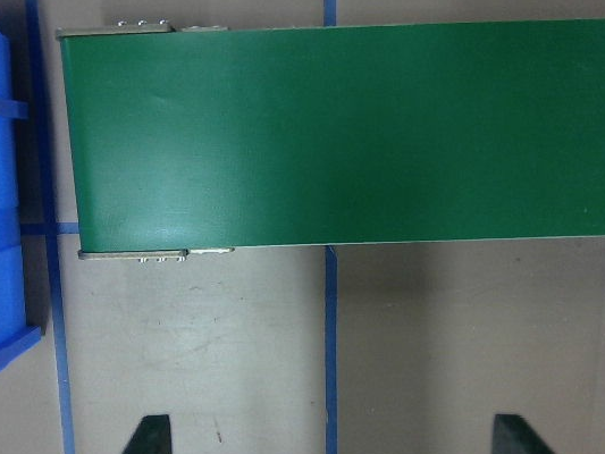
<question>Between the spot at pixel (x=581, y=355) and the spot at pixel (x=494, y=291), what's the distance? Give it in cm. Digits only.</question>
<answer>9.9</answer>
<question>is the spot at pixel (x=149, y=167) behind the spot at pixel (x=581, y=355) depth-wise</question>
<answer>no</answer>
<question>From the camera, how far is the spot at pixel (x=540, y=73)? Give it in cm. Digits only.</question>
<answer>35.4</answer>
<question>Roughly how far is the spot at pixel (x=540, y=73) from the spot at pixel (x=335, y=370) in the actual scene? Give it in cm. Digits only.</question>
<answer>28.2</answer>
